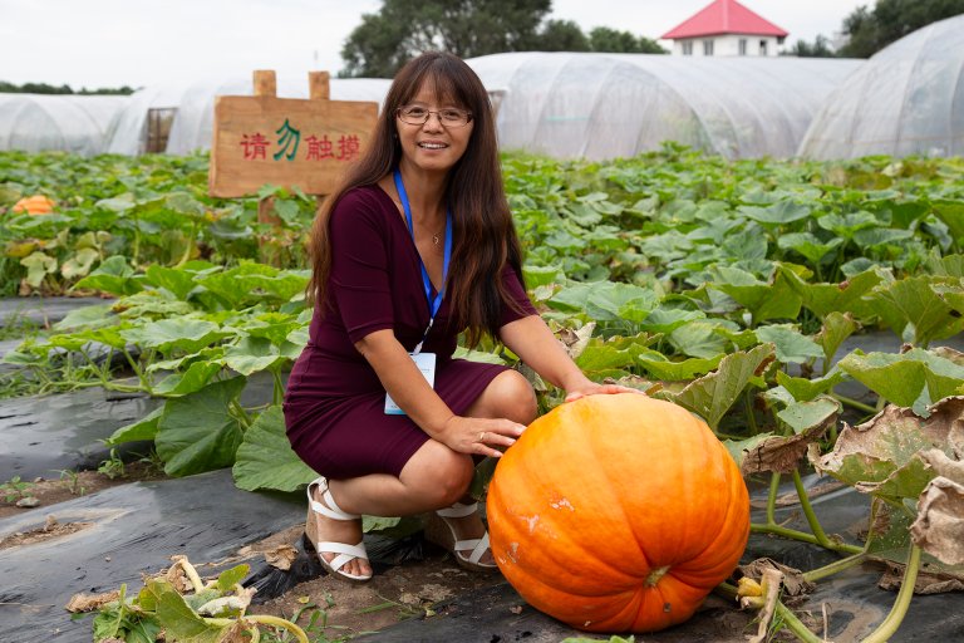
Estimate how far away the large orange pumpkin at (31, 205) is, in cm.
652.0
